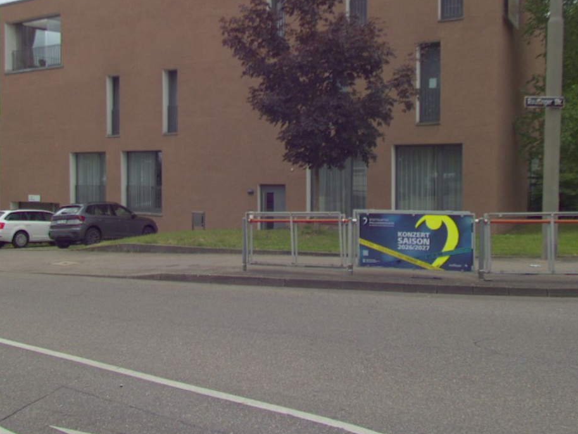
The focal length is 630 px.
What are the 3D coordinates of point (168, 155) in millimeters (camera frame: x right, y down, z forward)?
(-4931, -2437, 25365)

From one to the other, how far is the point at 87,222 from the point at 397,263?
42.1ft

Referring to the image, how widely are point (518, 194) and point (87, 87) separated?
18.2 meters

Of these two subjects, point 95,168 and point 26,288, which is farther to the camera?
point 95,168

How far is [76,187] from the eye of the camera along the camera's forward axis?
28.3 meters

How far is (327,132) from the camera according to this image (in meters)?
16.1

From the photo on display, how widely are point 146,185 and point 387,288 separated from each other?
60.4 ft

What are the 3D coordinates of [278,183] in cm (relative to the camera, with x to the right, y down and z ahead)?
(-44, -120, 2325)

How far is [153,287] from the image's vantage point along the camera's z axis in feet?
37.5

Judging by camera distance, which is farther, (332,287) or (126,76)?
(126,76)

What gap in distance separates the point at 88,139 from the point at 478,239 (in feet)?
69.1

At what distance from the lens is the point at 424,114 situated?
21.1 metres

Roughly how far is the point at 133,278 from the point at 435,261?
5933 mm

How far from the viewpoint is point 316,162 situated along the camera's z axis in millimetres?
16522

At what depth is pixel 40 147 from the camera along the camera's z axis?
2867 centimetres

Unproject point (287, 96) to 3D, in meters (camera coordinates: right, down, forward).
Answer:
(-0.07, -3.29, 17.71)

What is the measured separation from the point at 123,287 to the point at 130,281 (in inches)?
40.5

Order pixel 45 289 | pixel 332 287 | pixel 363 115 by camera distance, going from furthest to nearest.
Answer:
pixel 363 115
pixel 45 289
pixel 332 287

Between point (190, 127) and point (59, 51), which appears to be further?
point (59, 51)

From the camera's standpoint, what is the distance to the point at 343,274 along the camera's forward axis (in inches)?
446

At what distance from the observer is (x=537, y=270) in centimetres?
1157

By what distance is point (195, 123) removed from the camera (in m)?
24.8

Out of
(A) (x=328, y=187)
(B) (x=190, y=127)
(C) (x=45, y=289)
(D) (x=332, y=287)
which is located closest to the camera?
(D) (x=332, y=287)
